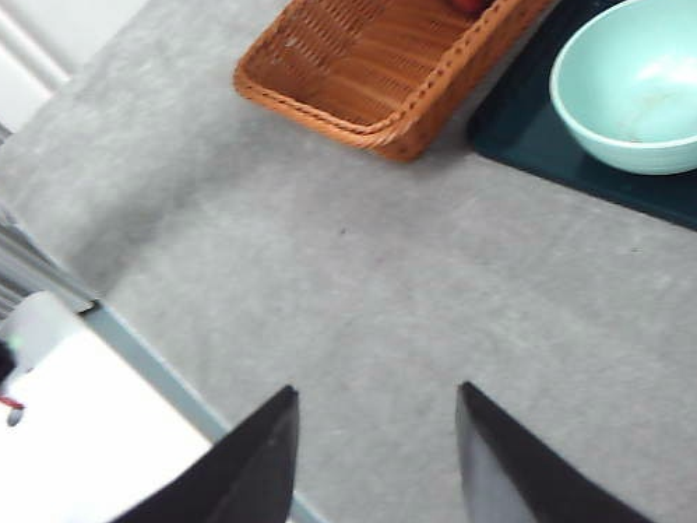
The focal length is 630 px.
Input: Give me the range from the camera to pixel (x=616, y=228). (in cm)
Output: 37.0 centimeters or so.
Input: Give me the range from the camera to pixel (x=207, y=134). (in cm)
Output: 59.0 centimeters or so.
Input: Give me the range from the camera to pixel (x=159, y=504). (in cm)
Output: 8.2 centimeters or so.
